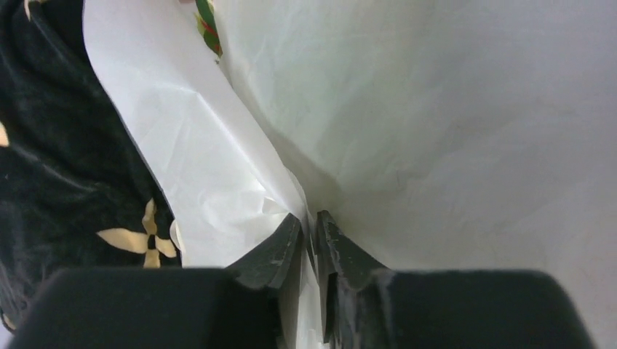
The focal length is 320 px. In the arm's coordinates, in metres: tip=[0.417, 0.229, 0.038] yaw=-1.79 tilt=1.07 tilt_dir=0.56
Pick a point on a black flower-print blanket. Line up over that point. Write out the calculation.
Black flower-print blanket: at (86, 216)
Spot straight below the gripper: (351, 206)
Gap right in the picture ≈ -0.423 m
Gap up in the picture ≈ -0.090 m
Picture right, in the arm's axes = (cos(yaw), sin(yaw)) = (cos(-1.79), sin(-1.79)) = (-0.217, -0.976)
Picture up, in the arm's axes = (-sin(yaw), cos(yaw)) = (0.976, -0.217)
Move = gap right × picture right + gap up × picture up = -0.423 × (-0.217, -0.976) + (-0.090) × (0.976, -0.217) = (0.004, 0.432) m
Target = tip + move = (0.417, 0.229) + (0.004, 0.432) = (0.421, 0.661) m
Distance to move = √(0.004² + 0.432²) = 0.432 m
Lined up already (within 0.02 m)? 0.432 ≥ 0.02, so no
